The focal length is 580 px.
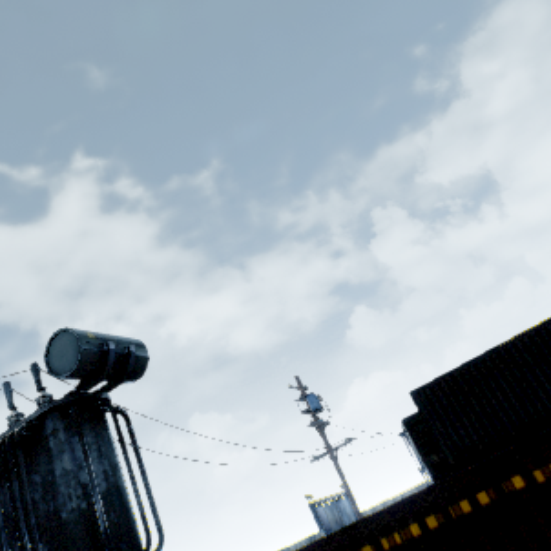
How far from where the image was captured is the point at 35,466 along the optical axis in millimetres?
9634

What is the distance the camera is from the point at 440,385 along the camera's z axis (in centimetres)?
2200

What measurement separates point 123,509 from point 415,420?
2181 cm

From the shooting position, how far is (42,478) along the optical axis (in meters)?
9.52

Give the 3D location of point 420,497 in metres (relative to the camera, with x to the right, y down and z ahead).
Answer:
(2.28, 3.54, 9.84)

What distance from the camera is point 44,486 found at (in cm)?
947

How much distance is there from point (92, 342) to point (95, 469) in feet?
6.53

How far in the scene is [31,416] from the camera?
971 centimetres

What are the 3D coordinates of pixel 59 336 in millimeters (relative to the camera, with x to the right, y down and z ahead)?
(-3602, 1019, 9612)

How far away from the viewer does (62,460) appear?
9.43 metres

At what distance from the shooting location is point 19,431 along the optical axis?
9.30m

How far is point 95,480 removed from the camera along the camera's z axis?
9023 millimetres

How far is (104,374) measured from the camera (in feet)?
32.0

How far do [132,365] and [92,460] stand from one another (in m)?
1.63

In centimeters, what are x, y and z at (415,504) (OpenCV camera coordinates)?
(220, 366, 986)
